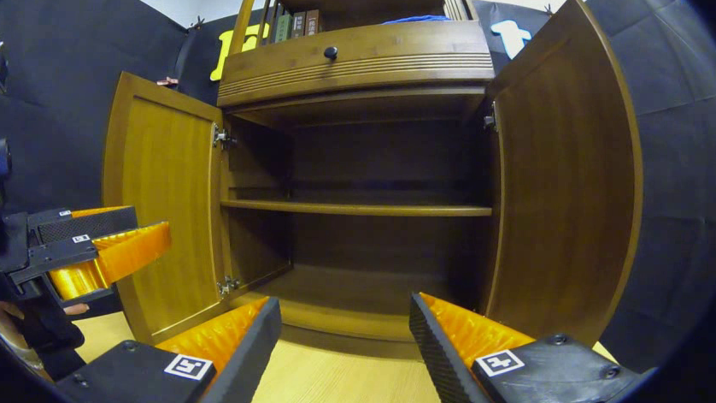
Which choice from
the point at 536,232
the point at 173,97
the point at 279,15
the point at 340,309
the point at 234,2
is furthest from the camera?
the point at 234,2

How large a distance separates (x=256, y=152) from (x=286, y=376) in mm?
572

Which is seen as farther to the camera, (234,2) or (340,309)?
(234,2)

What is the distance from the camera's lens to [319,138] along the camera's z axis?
0.755 m

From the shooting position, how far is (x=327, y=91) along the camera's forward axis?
454 mm

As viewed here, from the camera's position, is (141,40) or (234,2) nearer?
(141,40)

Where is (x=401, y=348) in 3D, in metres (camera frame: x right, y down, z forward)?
(0.099, 0.370, 0.521)

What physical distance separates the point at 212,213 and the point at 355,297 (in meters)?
0.402

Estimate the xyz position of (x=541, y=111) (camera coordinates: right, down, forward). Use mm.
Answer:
(205, -104, 238)

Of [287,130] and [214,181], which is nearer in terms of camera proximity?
[214,181]

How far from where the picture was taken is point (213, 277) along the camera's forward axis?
490 mm

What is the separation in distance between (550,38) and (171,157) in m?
0.560

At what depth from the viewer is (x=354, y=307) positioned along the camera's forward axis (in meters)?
0.594

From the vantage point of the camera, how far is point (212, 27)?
938 millimetres

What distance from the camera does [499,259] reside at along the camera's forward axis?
0.380 meters

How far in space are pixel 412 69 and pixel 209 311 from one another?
651 mm

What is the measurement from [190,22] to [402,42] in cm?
142.3

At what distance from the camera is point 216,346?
0.089 m

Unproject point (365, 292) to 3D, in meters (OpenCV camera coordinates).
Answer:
(0.021, 0.270, 0.683)

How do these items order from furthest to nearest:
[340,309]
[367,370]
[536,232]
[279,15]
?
1. [279,15]
2. [340,309]
3. [367,370]
4. [536,232]

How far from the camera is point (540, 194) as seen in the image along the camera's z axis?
0.264 meters

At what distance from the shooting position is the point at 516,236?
0.327 m

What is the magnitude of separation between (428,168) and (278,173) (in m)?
0.407
